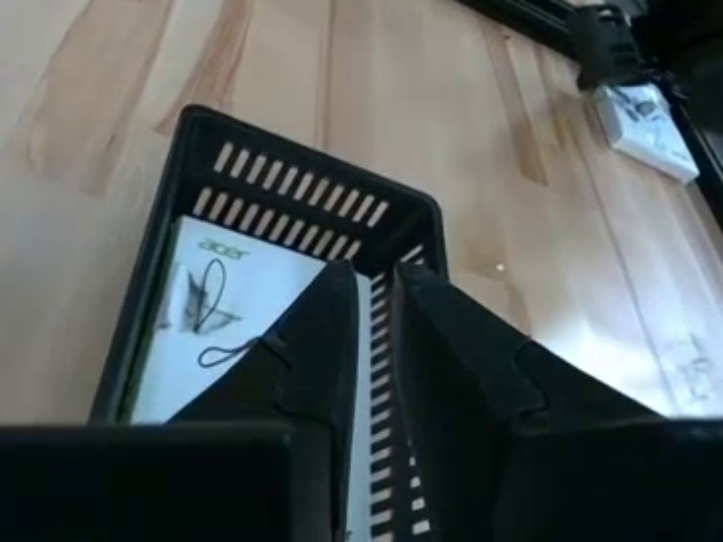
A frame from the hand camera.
Work out how far the white card at pixel column 215, row 310 is from the camera's viewpoint.
Answer: 229 millimeters
For the tool to point directly at the white card at pixel column 215, row 310, does it move up or down in the camera picture?
Answer: down
Give the horizontal offset in the image from the fingertips to the white card at pixel column 215, row 310.
Answer: left: 50 millimeters
